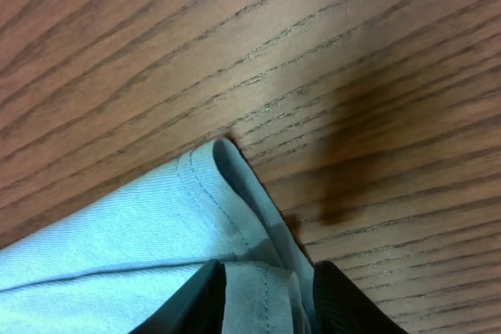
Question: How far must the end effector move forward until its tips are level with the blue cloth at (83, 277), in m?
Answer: Something like 0.03 metres.

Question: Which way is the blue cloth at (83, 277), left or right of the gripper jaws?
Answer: I'd say left.

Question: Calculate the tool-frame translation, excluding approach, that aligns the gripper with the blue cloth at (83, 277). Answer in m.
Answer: Move the gripper 0.08 metres to the left and 0.03 metres down.

